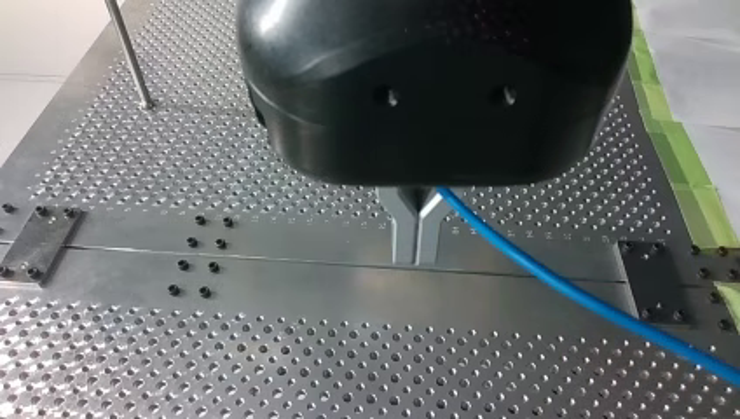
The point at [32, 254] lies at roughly 0.538 metres from the camera.
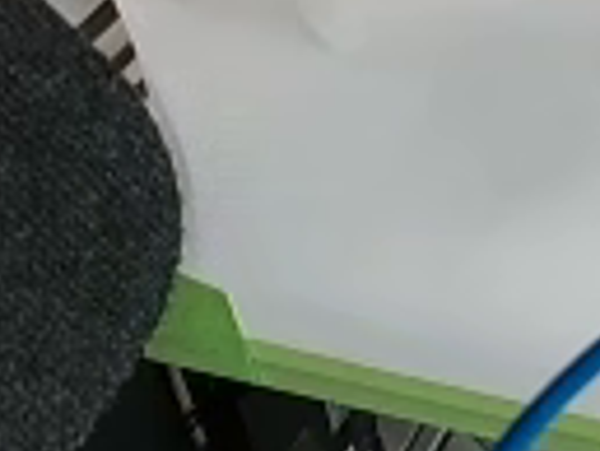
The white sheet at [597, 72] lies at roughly 0.332 metres from the camera.
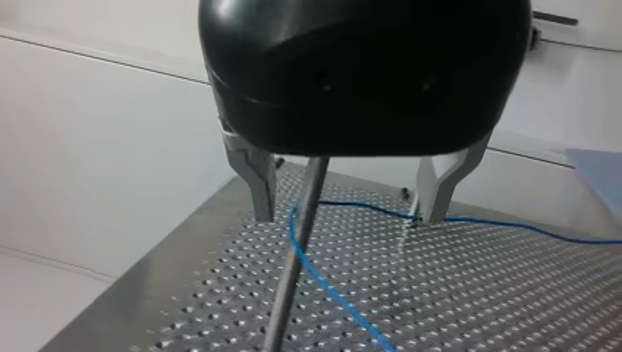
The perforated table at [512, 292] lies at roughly 0.471 metres from the camera.
